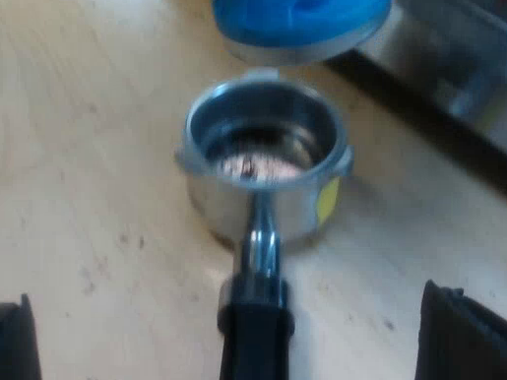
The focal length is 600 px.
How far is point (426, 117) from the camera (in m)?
0.27
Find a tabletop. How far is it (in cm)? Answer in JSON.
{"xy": [49, 168], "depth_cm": 25.7}
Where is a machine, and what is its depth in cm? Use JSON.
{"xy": [473, 60], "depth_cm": 22.6}
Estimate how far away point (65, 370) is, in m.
0.21
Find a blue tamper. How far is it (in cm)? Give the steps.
Pixel: (300, 11)
Edges: (215, 18), (386, 18)
Span in pixels = 386 - 215 = 171 px
Real span: about 4.9 cm
Depth = focal length * real span / span in pixels = 600 * 4.9 / 171 = 17.2 cm
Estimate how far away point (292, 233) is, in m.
0.22
